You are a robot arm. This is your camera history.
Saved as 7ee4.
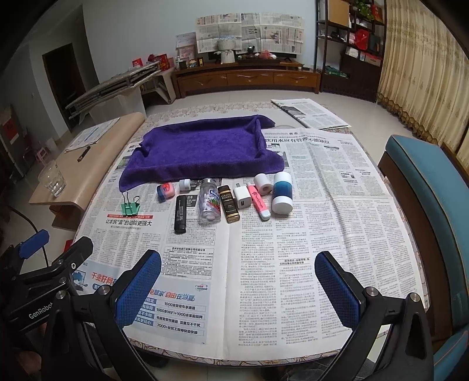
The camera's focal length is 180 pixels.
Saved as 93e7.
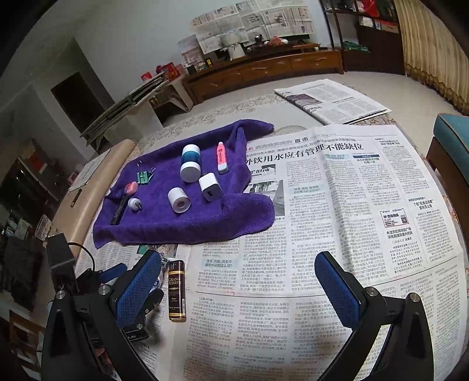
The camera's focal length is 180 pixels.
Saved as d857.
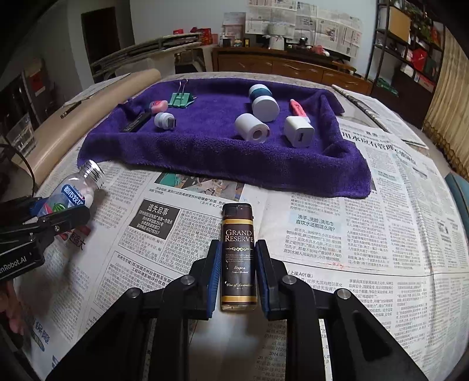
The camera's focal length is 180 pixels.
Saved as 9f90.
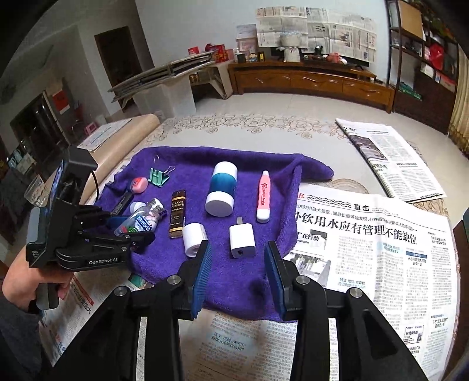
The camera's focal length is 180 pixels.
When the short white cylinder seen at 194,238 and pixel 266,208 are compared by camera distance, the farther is pixel 266,208.
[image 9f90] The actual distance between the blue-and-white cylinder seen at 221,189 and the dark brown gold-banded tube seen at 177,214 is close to 2.9 inches.
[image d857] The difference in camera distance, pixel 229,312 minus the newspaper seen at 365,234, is -1.2 inches.
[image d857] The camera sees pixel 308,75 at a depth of 59.0 inches.
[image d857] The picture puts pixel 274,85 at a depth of 10.4 inches.
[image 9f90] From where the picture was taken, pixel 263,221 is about 8.6 inches away.
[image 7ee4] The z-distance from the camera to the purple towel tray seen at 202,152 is 17.3 inches.
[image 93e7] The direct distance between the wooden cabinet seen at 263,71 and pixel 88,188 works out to 76.0 inches.
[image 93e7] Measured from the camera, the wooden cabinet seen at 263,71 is 62.1 inches away.
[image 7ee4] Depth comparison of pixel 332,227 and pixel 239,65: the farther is pixel 239,65.
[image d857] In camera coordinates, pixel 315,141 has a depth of 8.0 inches.
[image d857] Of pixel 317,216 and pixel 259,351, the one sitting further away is pixel 317,216.
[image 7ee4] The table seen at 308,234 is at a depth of 11.3 inches.
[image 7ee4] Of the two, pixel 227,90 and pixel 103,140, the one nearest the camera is pixel 103,140.
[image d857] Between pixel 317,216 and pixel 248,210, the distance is 2.5 inches.
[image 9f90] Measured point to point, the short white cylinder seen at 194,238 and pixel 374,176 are 11.9 inches apart.
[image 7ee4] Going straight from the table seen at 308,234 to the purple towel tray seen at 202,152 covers 12.3 inches.
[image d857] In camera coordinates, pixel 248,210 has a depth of 5.2 inches.
